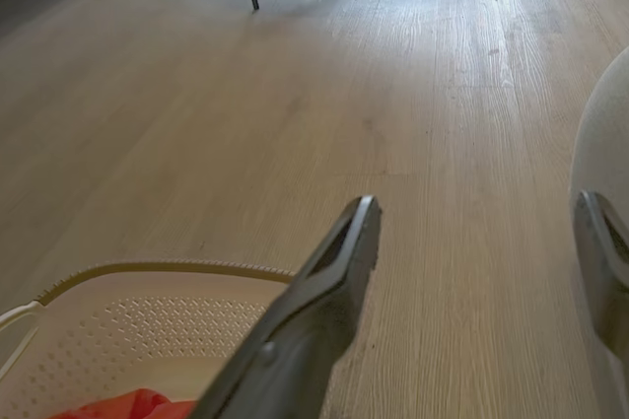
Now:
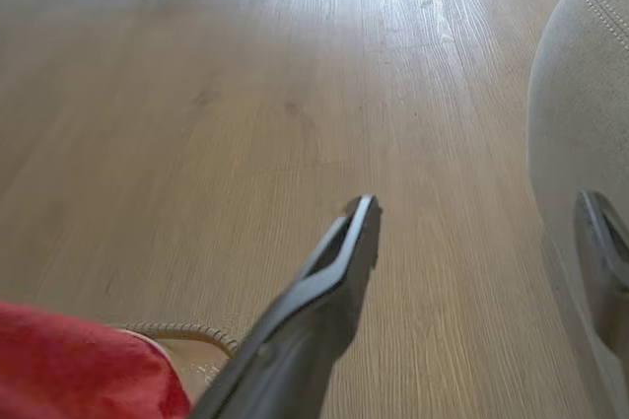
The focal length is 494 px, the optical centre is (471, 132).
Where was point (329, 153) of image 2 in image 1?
[395, 167]
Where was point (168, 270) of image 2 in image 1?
[252, 242]
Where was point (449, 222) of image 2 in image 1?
[492, 239]
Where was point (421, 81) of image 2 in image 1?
[481, 117]
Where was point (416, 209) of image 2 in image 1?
[465, 224]
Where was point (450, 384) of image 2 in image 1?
[478, 371]
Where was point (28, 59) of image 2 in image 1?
[149, 54]
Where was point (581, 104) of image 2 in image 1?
[620, 141]
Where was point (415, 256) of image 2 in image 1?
[460, 263]
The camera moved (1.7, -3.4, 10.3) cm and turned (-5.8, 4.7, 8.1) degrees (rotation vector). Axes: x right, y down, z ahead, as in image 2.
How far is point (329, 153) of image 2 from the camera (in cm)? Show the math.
Same point in image 1: (395, 167)
Lens distortion: small
With the camera's turn undone = (395, 167) rotated by (5.8, -4.7, -8.1) degrees = (356, 131)
Shift in x = 356 - 329 = 27 px
Pixels from centre = 356 - 471 = -115 px
Depth = (focal length · move right - pixels from centre · move ahead) / shift = (494 · 1.7 - (-115) · 10.3) / 27 = (839.8 - (-1184.5)) / 27 = 2024.3 / 27 = 75.0 cm
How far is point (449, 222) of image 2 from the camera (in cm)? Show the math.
Same point in image 1: (492, 239)
Lens distortion: small
With the camera's turn undone = (492, 239) rotated by (5.8, -4.7, -8.1) degrees = (463, 187)
Shift in y = 187 - 222 = -35 px
Pixels from centre = 187 - 132 = 55 px
Depth = (focal length · move down - pixels from centre · move ahead) / shift = (494 · (-3.4) - 55 · 10.3) / (-35) = (-1679.6 - 566.5) / (-35) = -2246.1 / (-35) = 64.2 cm
